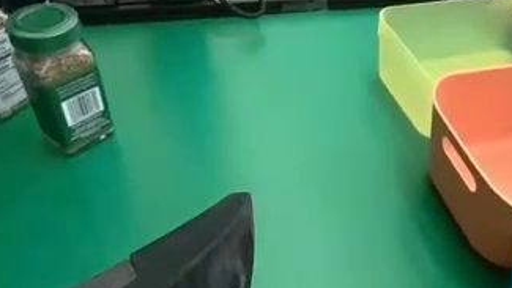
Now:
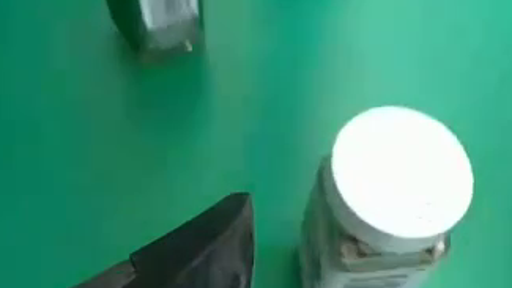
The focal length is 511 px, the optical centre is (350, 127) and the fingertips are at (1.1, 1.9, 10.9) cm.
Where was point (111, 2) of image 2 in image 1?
[38, 112]
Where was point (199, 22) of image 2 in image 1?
[106, 115]
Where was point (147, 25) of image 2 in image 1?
[68, 123]
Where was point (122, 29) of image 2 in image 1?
[49, 133]
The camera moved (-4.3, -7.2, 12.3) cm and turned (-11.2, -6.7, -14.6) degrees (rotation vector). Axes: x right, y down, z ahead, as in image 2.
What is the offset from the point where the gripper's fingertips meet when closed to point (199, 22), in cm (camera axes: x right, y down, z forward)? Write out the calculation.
Match in image 1: (106, 115)
Lens distortion: small
With the camera's turn undone = (106, 115) rotated by (11.2, 6.7, 14.6) degrees = (192, -37)
Parallax in y = -37 - 22 = -59 px
Pixels from centre = -37 - 127 = -164 px
Depth = (focal length * move down - pixels from centre * move ahead) / parallax = (511 * (-7.2) - (-164) * 12.3) / (-59) = (-3679.2 - (-2017.2)) / (-59) = -1662 / (-59) = 28.2 cm
Right of the camera = (x - centre x) * depth / focal length = (199 - 350) * 28.2 / 511 = -8.3 cm
Down from the camera = (y - centre y) * depth / focal length = (22 - 127) * 28.2 / 511 = -5.8 cm
Offset = (right, down, depth) - fingertips = (-8.3, -5.8, 28.2) - (1.1, 1.9, 10.9) = (-9.4, -7.7, 17.3) cm
Between the fingers? no
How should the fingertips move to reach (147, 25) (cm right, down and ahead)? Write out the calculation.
Match in image 1: (68, 123)
Lens distortion: small
With the camera's turn undone = (68, 123) rotated by (11.2, 6.7, 14.6) degrees = (155, -37)
Parallax in y = -37 - 25 = -62 px
Pixels from centre = -37 - 127 = -164 px
Depth = (focal length * move down - pixels from centre * move ahead) / parallax = (511 * (-7.2) - (-164) * 12.3) / (-62) = (-3679.2 - (-2017.2)) / (-62) = -1662 / (-62) = 26.8 cm
Right of the camera = (x - centre x) * depth / focal length = (147 - 350) * 26.8 / 511 = -10.6 cm
Down from the camera = (y - centre y) * depth / focal length = (25 - 127) * 26.8 / 511 = -5.3 cm
Offset = (right, down, depth) - fingertips = (-10.6, -5.3, 26.8) - (1.1, 1.9, 10.9) = (-11.7, -7.2, 15.9) cm
Between the fingers? no
